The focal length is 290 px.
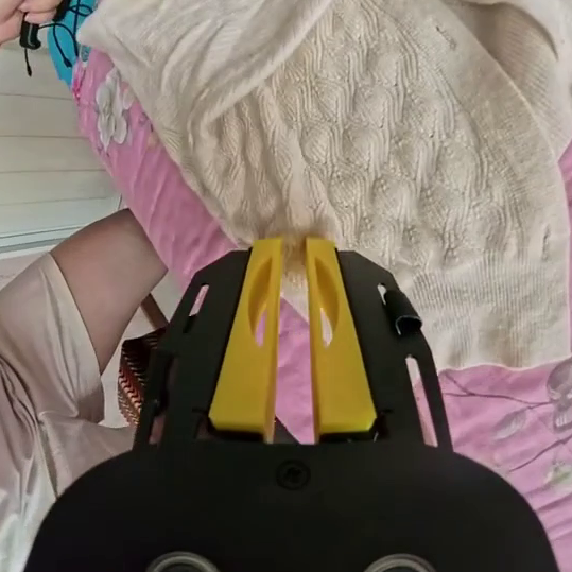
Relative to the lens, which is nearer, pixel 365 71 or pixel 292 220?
pixel 365 71

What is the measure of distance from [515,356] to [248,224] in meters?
0.207

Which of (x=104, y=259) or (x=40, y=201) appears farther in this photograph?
(x=40, y=201)

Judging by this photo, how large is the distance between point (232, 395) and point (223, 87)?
8.42 inches

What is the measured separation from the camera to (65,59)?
16.84 inches

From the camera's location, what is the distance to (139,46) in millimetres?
192

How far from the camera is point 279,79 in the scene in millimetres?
172

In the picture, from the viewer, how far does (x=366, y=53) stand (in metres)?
0.138

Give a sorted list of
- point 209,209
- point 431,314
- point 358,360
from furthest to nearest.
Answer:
point 209,209 → point 431,314 → point 358,360

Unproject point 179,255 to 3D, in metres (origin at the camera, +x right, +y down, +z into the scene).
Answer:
(-0.118, -0.032, 0.316)

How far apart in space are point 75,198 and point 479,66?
170.1cm

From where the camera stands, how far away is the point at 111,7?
0.594 ft

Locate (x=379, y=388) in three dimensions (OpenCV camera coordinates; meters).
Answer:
(0.022, 0.025, 0.068)

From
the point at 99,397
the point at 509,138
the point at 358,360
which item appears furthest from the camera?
the point at 99,397

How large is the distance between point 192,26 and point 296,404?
0.351m

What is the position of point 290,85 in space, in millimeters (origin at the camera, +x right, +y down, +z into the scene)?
(3, -134, 169)

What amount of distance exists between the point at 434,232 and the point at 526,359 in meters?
0.102

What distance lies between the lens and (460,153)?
0.438 feet

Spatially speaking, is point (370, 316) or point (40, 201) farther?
point (40, 201)

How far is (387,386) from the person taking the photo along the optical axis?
0.068m

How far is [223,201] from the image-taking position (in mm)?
227

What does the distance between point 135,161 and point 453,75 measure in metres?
0.351

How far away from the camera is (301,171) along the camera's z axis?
0.185m
